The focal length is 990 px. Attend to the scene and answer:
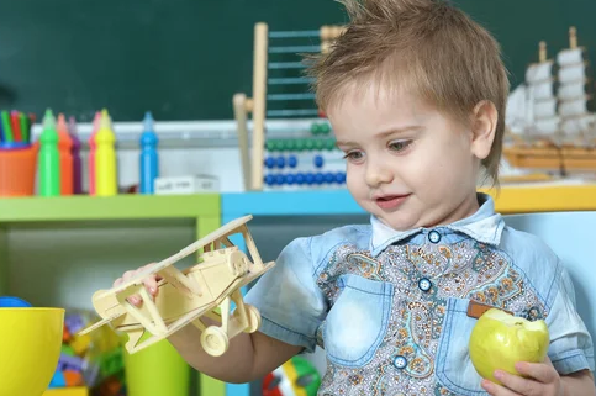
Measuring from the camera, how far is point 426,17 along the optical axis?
110cm

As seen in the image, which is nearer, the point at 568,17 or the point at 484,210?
the point at 484,210

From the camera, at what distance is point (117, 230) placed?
2.45 m

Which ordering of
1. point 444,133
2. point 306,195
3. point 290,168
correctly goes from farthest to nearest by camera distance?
point 290,168 → point 306,195 → point 444,133

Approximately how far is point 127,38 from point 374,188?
1544 mm

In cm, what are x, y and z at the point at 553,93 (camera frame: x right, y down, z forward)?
(62, -25, 240)

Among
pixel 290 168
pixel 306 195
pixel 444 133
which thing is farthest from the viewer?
pixel 290 168

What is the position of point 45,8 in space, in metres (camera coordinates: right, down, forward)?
(-0.63, -0.47, 2.43)

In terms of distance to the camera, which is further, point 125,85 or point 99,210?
point 125,85

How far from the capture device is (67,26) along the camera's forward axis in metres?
2.43

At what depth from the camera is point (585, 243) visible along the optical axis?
1103 mm

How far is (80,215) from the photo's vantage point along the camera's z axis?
6.53 ft

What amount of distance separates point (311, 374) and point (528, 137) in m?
0.76

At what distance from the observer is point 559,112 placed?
2408 mm

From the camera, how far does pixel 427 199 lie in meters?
1.05

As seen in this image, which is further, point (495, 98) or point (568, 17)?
point (568, 17)

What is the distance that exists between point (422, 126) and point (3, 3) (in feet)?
5.53

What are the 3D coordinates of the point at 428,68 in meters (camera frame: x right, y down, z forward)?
(0.14, -0.14, 1.05)

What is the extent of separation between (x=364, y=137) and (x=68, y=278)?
1606 millimetres

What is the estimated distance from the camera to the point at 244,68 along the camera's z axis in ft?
8.00

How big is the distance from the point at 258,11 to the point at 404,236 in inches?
58.8

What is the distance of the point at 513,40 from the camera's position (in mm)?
2468

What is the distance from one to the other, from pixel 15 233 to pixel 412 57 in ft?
5.32
